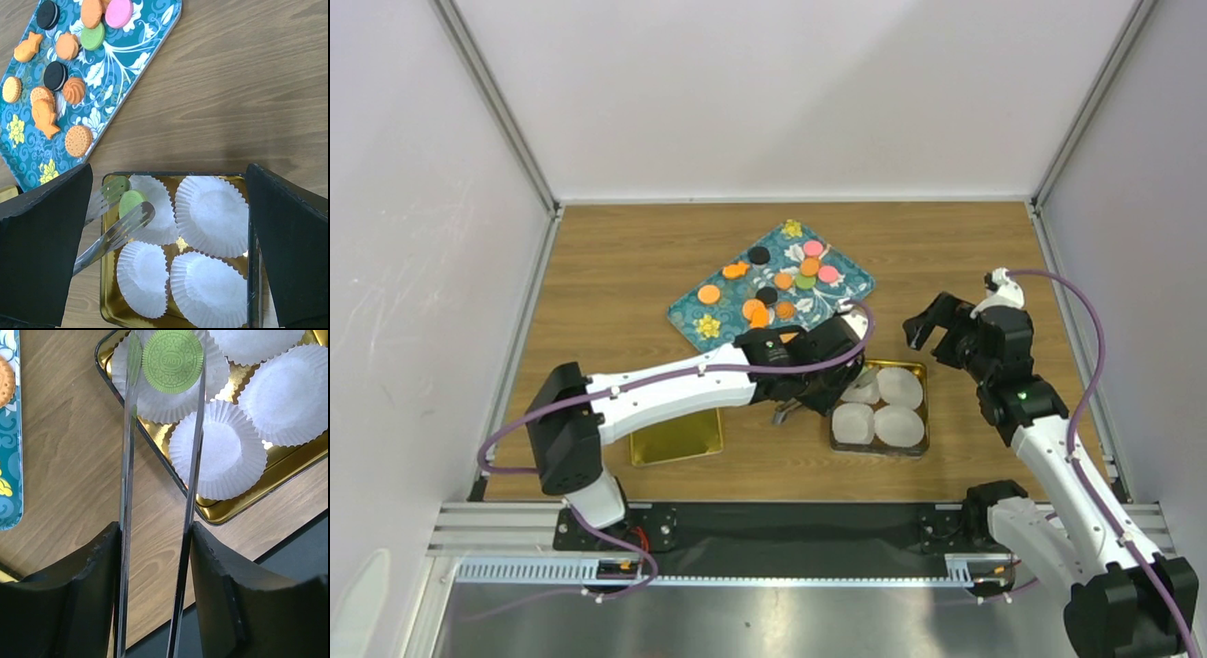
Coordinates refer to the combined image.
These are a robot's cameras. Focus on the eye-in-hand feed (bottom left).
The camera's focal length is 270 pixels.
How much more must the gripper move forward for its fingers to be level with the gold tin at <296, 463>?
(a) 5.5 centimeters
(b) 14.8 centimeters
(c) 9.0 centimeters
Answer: (c)
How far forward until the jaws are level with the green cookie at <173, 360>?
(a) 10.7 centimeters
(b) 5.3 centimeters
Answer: (a)
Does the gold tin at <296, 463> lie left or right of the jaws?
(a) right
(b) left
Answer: (a)
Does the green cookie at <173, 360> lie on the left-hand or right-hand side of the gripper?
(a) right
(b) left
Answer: (a)
